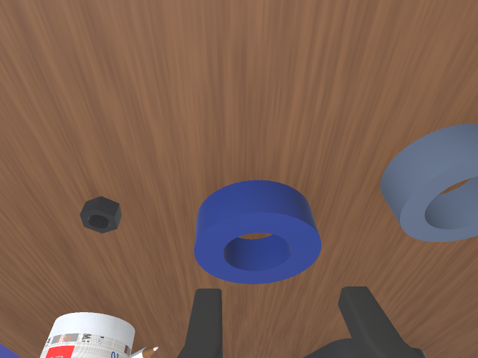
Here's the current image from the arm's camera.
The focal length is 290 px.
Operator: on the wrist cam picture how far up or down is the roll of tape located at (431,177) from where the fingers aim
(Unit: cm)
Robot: 4.0 cm up
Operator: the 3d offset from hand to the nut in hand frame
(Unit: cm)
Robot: 7.6 cm to the left; 1.2 cm up; 3.8 cm forward
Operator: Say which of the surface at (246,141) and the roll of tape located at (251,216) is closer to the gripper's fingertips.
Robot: the roll of tape located at (251,216)
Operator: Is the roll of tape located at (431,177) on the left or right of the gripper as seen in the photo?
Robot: right
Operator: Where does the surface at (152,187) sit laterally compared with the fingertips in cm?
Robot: 5.4 cm to the left
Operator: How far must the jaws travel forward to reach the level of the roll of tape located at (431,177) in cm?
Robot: approximately 1.9 cm
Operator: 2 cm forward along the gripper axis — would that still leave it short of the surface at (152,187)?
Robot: yes
